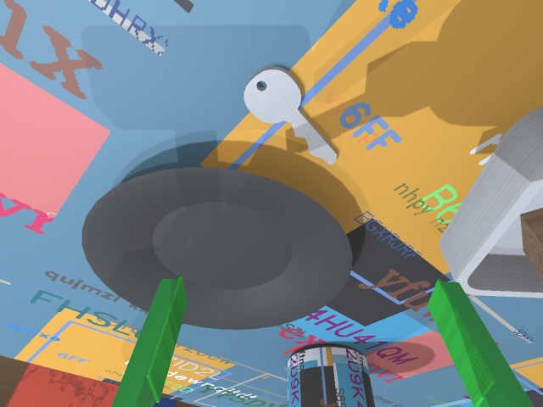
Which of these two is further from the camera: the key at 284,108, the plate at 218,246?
the plate
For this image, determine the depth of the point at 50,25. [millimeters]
~116 millimeters
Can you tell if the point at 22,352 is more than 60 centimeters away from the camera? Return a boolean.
false
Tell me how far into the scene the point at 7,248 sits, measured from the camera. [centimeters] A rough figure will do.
~21 centimeters
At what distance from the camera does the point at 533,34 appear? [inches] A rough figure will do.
~5 inches
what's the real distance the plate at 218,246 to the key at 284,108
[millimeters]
~96 millimeters
